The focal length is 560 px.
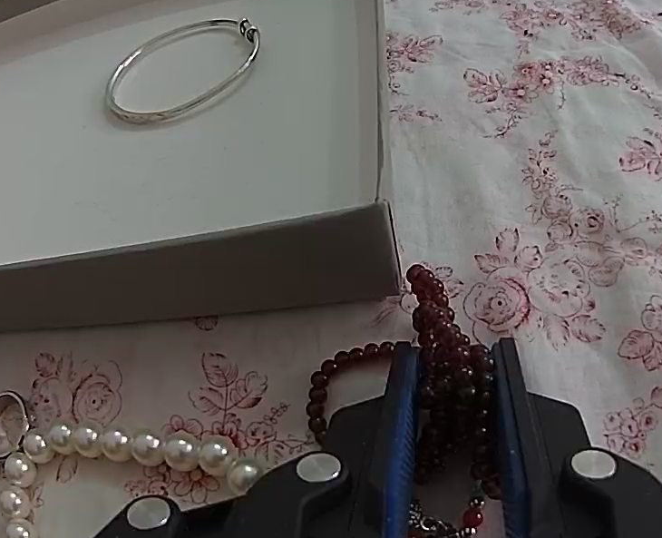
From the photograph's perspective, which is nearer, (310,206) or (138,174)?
(310,206)

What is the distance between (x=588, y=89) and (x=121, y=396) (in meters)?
0.179

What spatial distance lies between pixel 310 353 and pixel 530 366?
2.10 inches

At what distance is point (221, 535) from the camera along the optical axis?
73mm

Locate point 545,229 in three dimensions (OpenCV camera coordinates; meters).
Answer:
(0.058, -0.011, 0.145)

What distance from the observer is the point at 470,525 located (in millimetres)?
106

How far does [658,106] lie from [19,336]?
22.8 cm

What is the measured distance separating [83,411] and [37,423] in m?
0.018

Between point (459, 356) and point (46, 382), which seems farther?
point (46, 382)

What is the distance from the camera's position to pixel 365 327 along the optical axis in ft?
0.458

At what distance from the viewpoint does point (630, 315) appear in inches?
4.88

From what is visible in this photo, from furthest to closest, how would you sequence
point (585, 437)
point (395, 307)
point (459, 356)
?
point (395, 307) → point (459, 356) → point (585, 437)

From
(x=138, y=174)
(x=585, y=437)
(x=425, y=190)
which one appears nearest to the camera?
(x=585, y=437)

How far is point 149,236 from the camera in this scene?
17.2 cm

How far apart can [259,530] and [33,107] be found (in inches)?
9.59

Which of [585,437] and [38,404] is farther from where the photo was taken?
[38,404]

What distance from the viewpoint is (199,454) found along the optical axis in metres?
0.123

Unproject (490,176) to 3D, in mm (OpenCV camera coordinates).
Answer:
(47, -27, 159)

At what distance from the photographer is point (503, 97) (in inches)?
7.03

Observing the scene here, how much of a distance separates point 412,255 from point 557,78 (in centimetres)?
9.2

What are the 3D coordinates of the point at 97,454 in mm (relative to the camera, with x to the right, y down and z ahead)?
(-63, 48, 132)

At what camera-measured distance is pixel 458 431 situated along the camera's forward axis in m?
0.110

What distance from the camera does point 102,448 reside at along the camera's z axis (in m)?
0.128
